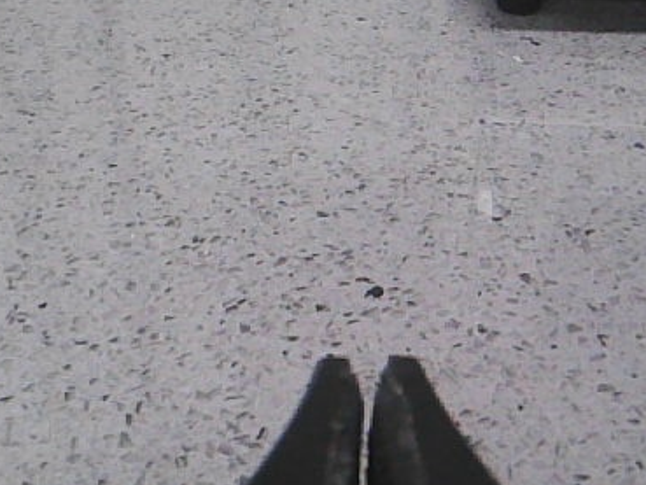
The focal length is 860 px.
relative depth the point at <72, 377> wrt the point at <359, 435> (mm)	88
farther one between the point at <123, 435> and the point at <412, 55>	point at <412, 55>
3D dist the point at <340, 408> to the point at <412, 55> (mm)	210
true distance the point at <72, 377> to the point at <123, 435> (mm)	19
the point at <252, 202> camera range (mm)	226
the point at <212, 359> depth (mm)	184
estimated depth of the point at <340, 408> (mm)	97
real distance the point at <359, 435> to the point at <252, 202> (mm)	138
